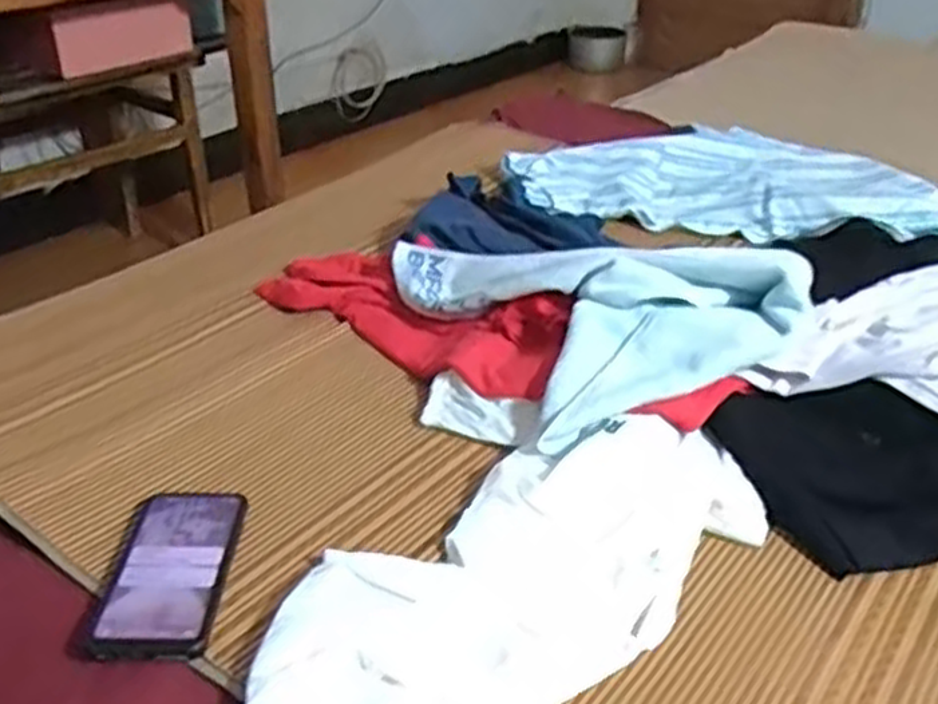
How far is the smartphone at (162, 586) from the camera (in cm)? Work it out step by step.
Opposite edges: (188, 493), (137, 658)
Real size parallel to the image plane ≈ 12.2 cm
Size in the image = √((188 - 137)² + (658 - 493)²) = 173 px
Focal length ≈ 930 px
Distance from the camera = focal length × real size / size in the image = 930 × 12.2 / 173 = 65.6 cm
